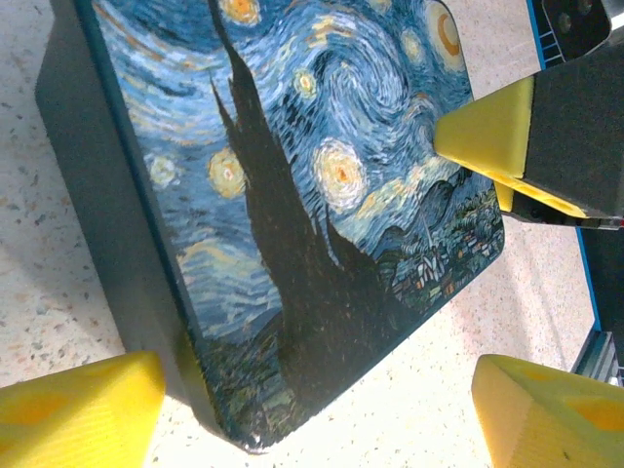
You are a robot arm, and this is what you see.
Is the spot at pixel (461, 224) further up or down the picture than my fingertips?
In the picture, the spot at pixel (461, 224) appears further up.
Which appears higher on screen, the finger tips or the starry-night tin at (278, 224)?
In the camera image, the starry-night tin at (278, 224) appears higher than the finger tips.
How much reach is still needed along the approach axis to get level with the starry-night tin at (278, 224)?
I'd say 0.9 inches.
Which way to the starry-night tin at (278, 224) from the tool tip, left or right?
Left for the starry-night tin at (278, 224).
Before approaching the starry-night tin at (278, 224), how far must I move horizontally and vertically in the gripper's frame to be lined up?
Shift 0.4 inches left and 1.2 inches up.
